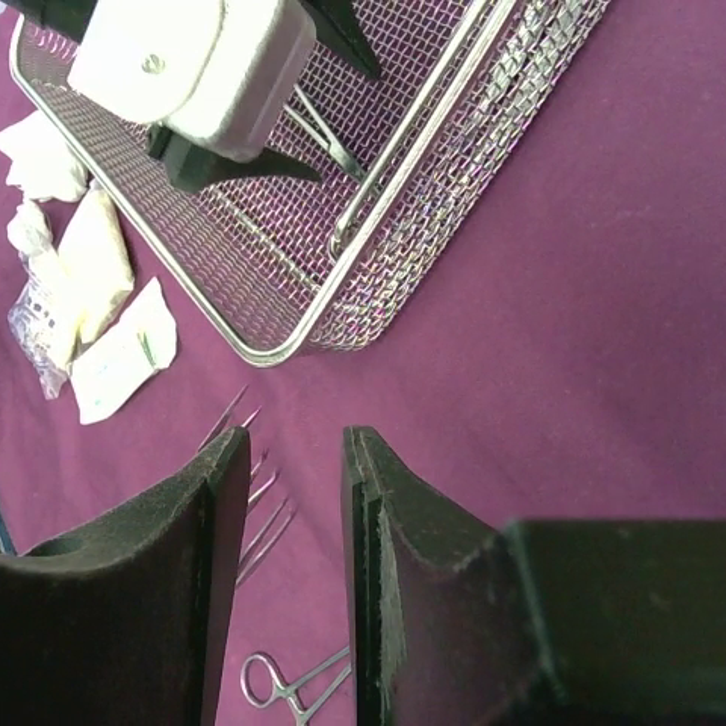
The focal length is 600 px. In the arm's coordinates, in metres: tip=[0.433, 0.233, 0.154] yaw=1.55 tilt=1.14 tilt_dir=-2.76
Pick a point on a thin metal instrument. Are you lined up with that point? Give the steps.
Thin metal instrument: at (283, 691)
Going straight down, the gripper lands at: (501, 434)
Error right in the picture ≈ -0.128 m
Error up in the picture ≈ -0.140 m
Picture right, in the arm's axes = (cos(yaw), sin(yaw)) = (cos(1.55), sin(1.55)) = (0.021, 1.000)
Picture up, in the arm's axes = (-sin(yaw), cos(yaw)) = (-1.000, 0.021)
Move = error right * picture right + error up * picture up = -0.128 * (0.021, 1.000) + (-0.140) * (-1.000, 0.021) = (0.137, -0.131) m
Goal = tip + move = (0.433, 0.233) + (0.137, -0.131) = (0.570, 0.102) m
Length of the move = sqrt(0.137^2 + (-0.131)^2) = 0.190 m
Lined up (within 0.02 m)? 0.190 >= 0.02, so no
